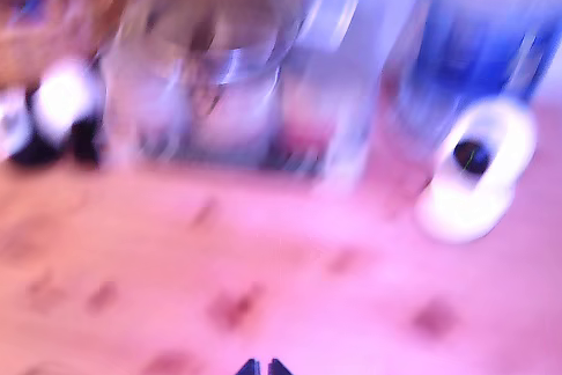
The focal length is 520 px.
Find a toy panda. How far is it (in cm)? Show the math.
Location: (30, 126)
Edges: (41, 79), (41, 166)
Apparent size = 166 - 79 = 87 px
Real size ~ 10.7 cm
Distance = focal length * real size / apparent size = 520 * 10.7 / 87 = 64.0 cm
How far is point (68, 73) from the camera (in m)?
0.638
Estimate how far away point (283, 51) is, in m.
0.567
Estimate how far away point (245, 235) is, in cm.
57.6
